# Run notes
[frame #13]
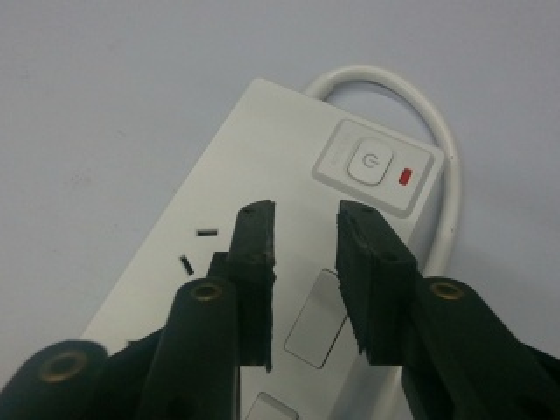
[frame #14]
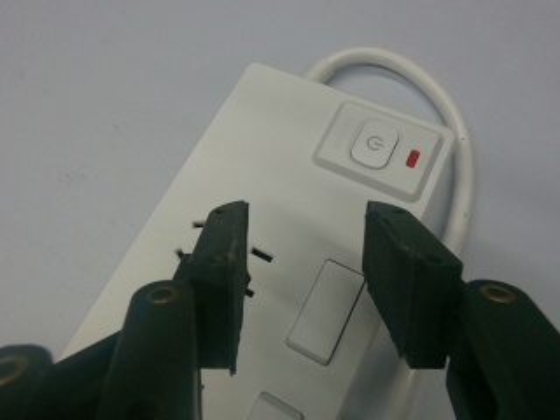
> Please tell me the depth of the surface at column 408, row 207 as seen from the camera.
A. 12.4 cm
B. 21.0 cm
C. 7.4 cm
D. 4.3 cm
A
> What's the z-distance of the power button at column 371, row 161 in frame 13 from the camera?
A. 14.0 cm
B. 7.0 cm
A
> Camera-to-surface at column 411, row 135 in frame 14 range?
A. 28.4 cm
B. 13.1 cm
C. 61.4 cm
B
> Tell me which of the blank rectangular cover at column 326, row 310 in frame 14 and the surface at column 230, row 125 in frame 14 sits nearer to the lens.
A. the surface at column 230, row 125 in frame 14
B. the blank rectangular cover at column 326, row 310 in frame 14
B
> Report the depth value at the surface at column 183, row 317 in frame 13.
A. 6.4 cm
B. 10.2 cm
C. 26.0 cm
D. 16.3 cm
A
